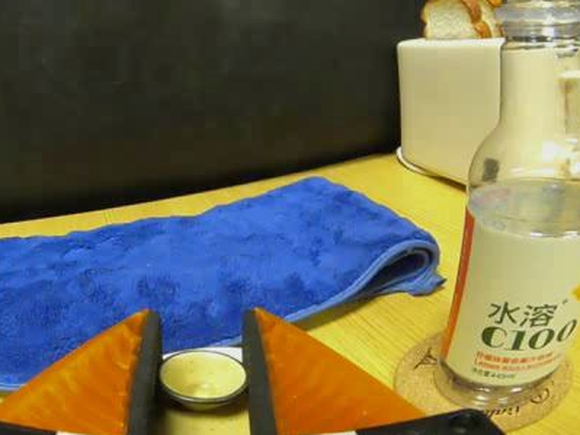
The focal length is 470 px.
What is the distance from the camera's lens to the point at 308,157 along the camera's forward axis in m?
0.532

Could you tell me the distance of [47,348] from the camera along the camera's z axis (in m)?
0.218

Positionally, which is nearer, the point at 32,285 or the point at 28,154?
the point at 32,285

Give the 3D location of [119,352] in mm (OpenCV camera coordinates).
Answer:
(-50, 51, 135)

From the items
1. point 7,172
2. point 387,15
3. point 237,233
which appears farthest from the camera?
point 387,15

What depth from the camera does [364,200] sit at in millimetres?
356

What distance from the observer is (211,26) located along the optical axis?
0.413 meters

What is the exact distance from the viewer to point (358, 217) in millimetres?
330

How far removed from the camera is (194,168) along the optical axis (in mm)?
482

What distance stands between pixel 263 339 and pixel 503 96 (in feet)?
0.421

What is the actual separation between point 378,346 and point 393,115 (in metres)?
0.379

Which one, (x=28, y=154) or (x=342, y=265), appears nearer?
(x=342, y=265)

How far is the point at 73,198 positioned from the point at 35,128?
0.310 feet

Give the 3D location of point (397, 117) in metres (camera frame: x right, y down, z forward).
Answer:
(0.136, -0.134, 0.552)

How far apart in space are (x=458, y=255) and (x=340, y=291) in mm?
115

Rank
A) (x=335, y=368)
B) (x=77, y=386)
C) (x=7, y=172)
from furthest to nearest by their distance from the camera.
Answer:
(x=7, y=172)
(x=335, y=368)
(x=77, y=386)

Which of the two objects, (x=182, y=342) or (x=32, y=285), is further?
(x=32, y=285)

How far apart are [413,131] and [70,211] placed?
0.388m

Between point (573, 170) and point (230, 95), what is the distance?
1.235ft

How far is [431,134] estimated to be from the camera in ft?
1.567

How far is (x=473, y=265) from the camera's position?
17.1 cm

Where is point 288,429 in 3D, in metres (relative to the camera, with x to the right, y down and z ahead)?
(0.002, 0.057, 0.099)

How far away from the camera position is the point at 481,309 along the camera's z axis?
170mm
